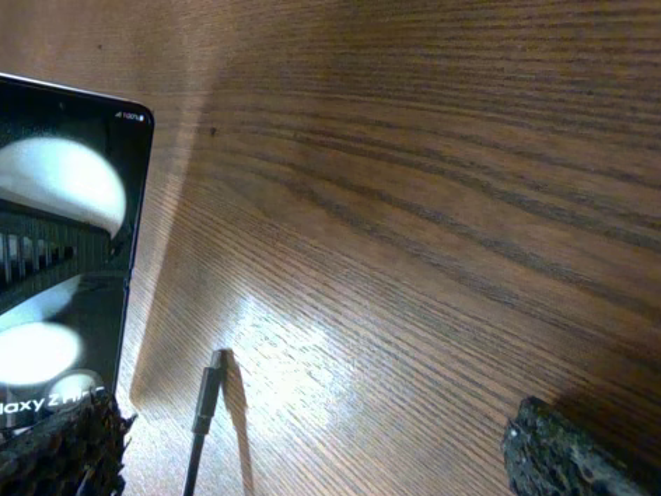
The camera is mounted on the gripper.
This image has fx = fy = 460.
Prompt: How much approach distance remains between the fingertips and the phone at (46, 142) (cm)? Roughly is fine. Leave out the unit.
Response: 10

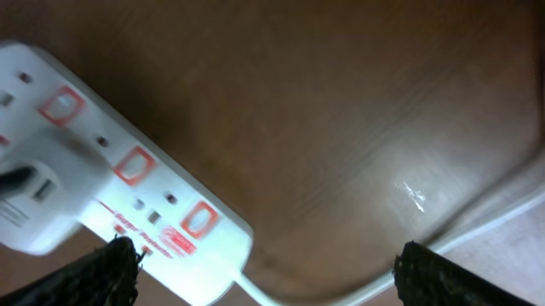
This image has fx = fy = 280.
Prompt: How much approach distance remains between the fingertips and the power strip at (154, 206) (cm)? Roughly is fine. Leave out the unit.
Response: 8

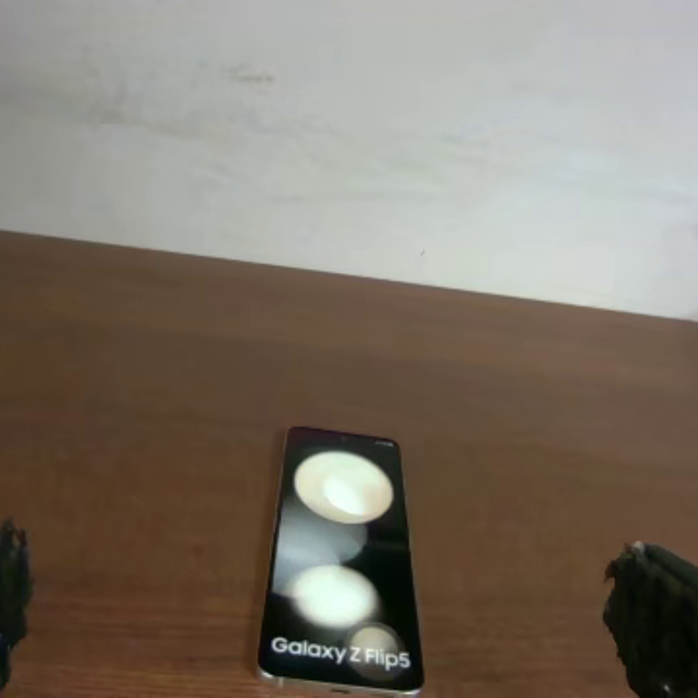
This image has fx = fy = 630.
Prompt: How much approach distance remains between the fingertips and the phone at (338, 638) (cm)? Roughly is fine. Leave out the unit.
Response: 12

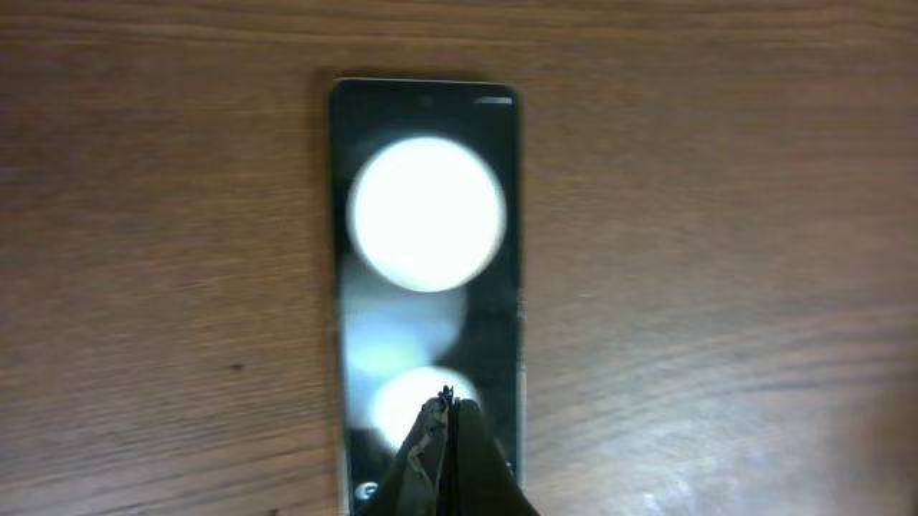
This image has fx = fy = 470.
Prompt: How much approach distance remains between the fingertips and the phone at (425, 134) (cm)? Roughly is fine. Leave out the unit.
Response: 10

